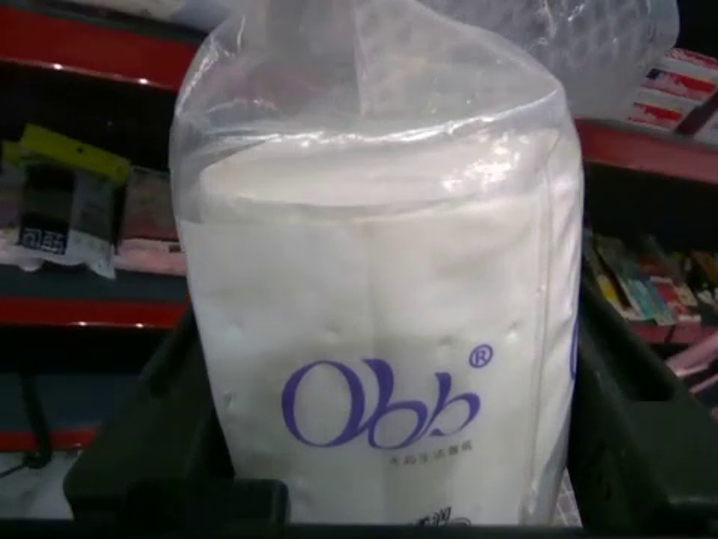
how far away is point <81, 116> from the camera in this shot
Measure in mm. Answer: 764 millimeters.
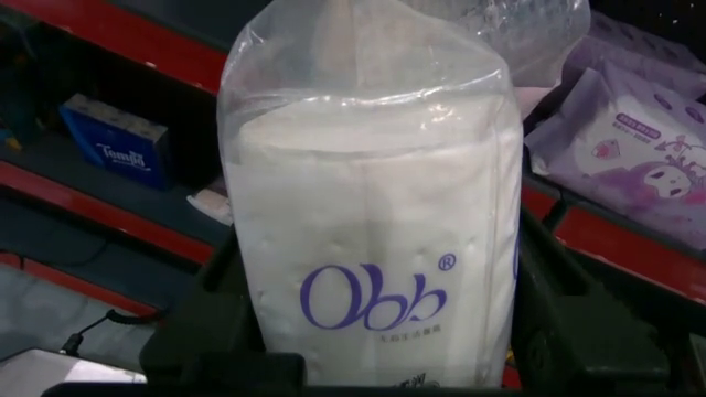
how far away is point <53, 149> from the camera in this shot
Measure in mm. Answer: 658 millimeters.
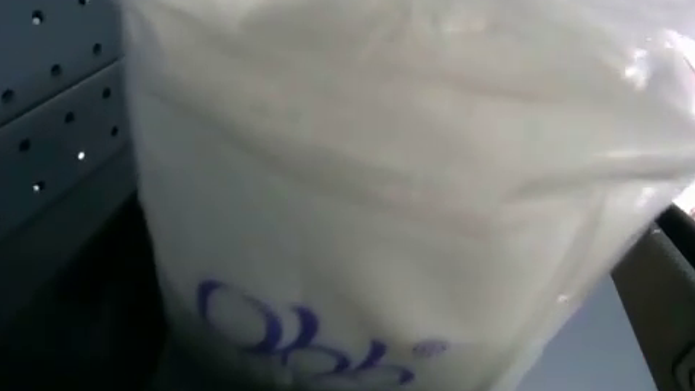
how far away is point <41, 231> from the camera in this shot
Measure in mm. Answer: 231 millimeters.
